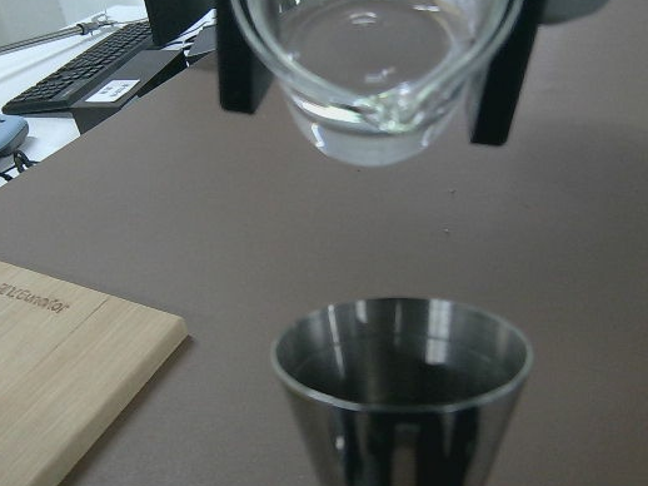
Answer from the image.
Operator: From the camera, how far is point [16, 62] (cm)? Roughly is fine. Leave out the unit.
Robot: 122
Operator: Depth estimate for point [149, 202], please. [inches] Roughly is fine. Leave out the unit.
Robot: 22
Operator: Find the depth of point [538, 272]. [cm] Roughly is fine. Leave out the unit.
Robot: 41
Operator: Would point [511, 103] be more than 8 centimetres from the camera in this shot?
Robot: yep
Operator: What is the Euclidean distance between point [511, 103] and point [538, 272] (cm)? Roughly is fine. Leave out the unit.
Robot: 28
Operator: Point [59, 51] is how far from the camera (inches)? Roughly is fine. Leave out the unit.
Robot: 49
